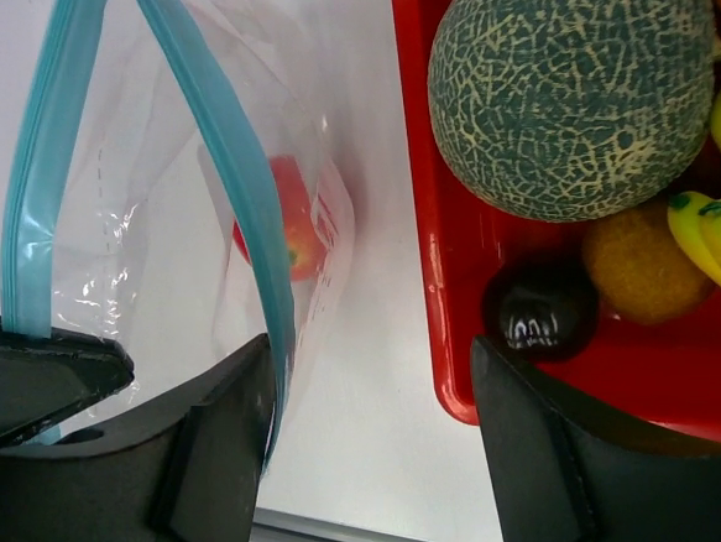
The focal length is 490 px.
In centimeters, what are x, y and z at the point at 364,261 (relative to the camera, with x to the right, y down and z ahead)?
(0.3, -0.7, 35.4)

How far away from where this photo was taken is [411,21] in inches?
8.95

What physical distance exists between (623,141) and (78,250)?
0.532m

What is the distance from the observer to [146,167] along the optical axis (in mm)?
450

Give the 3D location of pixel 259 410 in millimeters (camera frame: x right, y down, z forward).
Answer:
(-26, 36, 126)

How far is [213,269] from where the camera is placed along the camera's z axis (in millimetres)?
432

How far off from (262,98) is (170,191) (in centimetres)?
13.8

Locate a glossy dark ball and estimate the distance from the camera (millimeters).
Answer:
(541, 312), 244 millimeters

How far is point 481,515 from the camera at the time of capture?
1.137 ft

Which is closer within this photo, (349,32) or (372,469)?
(349,32)

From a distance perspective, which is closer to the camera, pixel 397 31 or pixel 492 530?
pixel 397 31

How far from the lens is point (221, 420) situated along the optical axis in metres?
0.098

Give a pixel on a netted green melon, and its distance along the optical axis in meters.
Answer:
[571,92], 0.159 meters

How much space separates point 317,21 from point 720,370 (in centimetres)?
32.1

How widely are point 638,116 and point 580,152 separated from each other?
2.1 centimetres

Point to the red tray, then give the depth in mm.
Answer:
[421, 228], 244 mm

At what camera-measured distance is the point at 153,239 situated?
46.2 centimetres

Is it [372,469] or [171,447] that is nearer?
[171,447]

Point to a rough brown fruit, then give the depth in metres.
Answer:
(639, 265), 0.221 metres

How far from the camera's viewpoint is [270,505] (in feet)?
1.500

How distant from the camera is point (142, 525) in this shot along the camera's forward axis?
66mm
